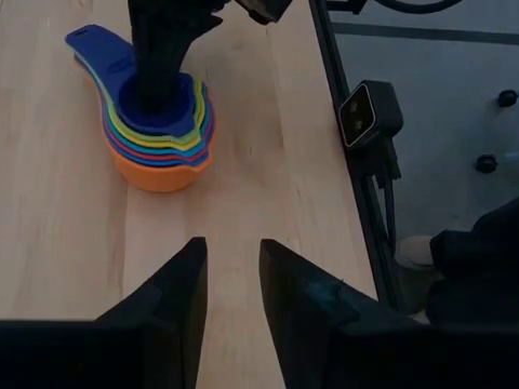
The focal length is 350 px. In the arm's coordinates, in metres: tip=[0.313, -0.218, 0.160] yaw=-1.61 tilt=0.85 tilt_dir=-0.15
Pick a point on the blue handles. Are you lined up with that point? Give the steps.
Blue handles: pixel (91, 45)
Spot straight below the gripper: (195, 330)
Error right in the picture: about -0.088 m
Error up in the picture: about 0.188 m
Picture right, in the arm's axes = (cos(yaw), sin(yaw)) = (cos(-1.61), sin(-1.61)) = (-0.039, -0.999)
Picture up, in the arm's axes = (-sin(yaw), cos(yaw)) = (0.999, -0.039)
Move = error right * picture right + error up * picture up = -0.088 * (-0.039, -0.999) + 0.188 * (0.999, -0.039) = (0.191, 0.081) m
Target = tip + move = (0.313, -0.218) + (0.191, 0.081) = (0.504, -0.137) m
Distance to move = sqrt(0.191^2 + 0.081^2) = 0.207 m
Lined up (within 0.02 m)? 0.207 >= 0.02, so no
